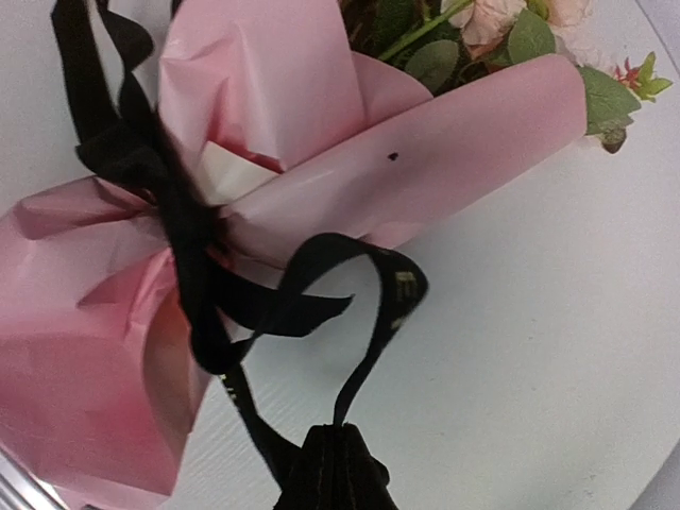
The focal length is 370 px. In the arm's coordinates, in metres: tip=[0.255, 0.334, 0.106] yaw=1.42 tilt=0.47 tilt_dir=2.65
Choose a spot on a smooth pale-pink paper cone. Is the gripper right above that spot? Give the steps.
Smooth pale-pink paper cone: at (380, 159)
Where the gripper would land: (303, 343)
Error right in the image ≈ 0.021 m
Error up in the image ≈ 0.084 m
Image right, in the arm's axes = (cos(yaw), sin(yaw)) = (cos(1.42), sin(1.42)) = (0.150, 0.989)
Image up, in the arm's axes = (-sin(yaw), cos(yaw)) = (-0.989, 0.150)
Move = error right × image right + error up × image up = 0.021 × (0.150, 0.989) + 0.084 × (-0.989, 0.150) = (-0.080, 0.033) m
Target = tip + move = (0.255, 0.334) + (-0.080, 0.033) = (0.175, 0.367) m
Distance to move = √((-0.080)² + 0.033²) = 0.087 m
Lined up (within 0.02 m)? 0.087 ≥ 0.02, so no
